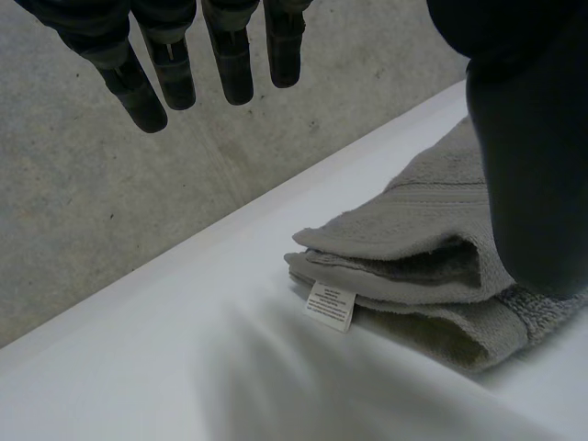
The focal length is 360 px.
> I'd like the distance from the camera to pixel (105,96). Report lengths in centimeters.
58.4 centimeters
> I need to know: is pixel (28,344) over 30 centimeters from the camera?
Yes
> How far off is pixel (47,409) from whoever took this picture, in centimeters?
32.0 centimeters
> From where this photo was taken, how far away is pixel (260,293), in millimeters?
341 millimeters
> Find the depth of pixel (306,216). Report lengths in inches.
18.6 inches
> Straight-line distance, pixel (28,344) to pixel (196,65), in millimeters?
517 millimeters
